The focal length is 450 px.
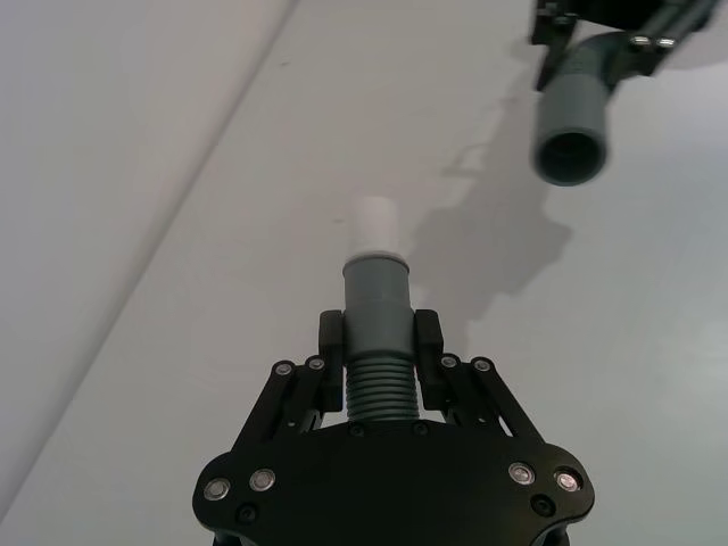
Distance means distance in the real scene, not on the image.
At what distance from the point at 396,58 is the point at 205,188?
0.950ft

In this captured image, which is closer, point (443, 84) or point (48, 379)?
point (48, 379)

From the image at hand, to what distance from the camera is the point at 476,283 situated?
31.4cm

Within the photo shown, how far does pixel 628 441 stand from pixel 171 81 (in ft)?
1.652

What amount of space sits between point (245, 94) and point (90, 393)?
38.7 centimetres

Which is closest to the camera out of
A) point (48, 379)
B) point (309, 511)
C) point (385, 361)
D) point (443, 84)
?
point (309, 511)

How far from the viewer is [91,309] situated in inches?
14.31

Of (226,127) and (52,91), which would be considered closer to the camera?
(52,91)

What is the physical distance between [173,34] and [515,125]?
0.362m

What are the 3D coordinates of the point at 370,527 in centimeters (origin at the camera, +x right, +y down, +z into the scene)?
(0.1, 5.0, 8.8)

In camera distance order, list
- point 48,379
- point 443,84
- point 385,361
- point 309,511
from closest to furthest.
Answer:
point 309,511
point 385,361
point 48,379
point 443,84

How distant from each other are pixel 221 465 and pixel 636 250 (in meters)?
0.305

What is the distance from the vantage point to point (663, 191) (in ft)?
1.077

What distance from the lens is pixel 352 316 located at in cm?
15.5

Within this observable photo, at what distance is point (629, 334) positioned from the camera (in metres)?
0.271

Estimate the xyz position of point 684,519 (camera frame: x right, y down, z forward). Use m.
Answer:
(0.154, 0.117, 0.212)

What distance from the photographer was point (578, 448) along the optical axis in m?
0.238

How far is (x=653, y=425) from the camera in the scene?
9.41 inches

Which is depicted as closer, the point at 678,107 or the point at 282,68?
the point at 678,107

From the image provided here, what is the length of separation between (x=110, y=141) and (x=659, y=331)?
0.444 metres

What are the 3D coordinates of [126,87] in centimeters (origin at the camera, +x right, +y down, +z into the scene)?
(-21.6, -17.2, 40.6)

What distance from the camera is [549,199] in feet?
1.150

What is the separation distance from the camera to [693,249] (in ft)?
0.971
